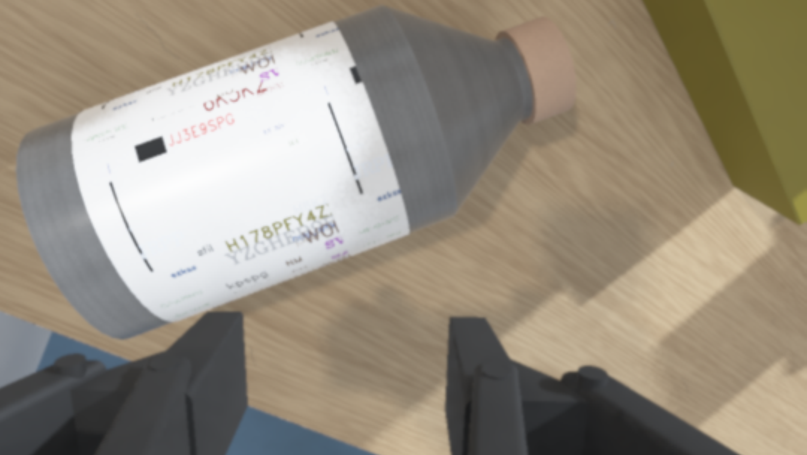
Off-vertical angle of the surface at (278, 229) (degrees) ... 86 degrees
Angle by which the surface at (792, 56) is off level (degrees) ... 0 degrees
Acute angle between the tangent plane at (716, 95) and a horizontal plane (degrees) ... 90 degrees
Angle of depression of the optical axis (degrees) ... 58 degrees
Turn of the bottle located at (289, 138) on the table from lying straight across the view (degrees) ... 16 degrees
